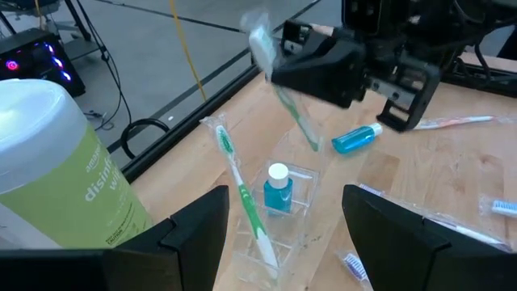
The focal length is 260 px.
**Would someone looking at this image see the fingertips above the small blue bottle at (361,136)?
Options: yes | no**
no

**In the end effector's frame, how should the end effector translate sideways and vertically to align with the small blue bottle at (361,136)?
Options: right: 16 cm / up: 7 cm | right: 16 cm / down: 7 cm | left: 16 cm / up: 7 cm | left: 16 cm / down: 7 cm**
right: 16 cm / down: 7 cm

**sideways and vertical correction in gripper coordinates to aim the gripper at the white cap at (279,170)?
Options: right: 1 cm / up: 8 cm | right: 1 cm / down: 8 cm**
right: 1 cm / down: 8 cm

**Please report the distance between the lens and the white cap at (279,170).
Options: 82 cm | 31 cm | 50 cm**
31 cm

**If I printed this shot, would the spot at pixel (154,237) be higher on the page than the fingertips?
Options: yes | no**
no

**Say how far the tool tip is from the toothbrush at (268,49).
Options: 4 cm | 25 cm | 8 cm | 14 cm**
14 cm

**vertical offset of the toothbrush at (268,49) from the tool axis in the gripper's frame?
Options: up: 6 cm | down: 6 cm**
up: 6 cm

